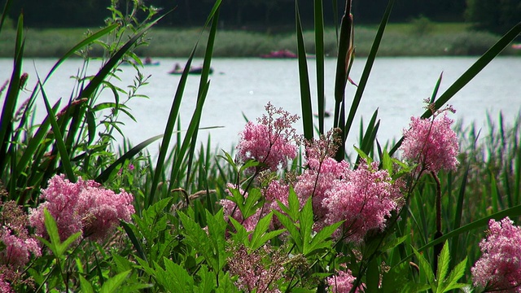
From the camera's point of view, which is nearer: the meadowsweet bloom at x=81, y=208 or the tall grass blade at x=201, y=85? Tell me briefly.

the meadowsweet bloom

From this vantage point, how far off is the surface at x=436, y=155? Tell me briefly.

The surface at x=436, y=155 sits about 1.73 m away.

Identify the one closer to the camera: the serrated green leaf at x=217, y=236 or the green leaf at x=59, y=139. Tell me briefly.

The serrated green leaf is nearer the lens.

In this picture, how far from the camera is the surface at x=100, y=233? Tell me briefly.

About 1.72 m from the camera.

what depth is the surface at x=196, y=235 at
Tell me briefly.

Roughly 1.53 m.

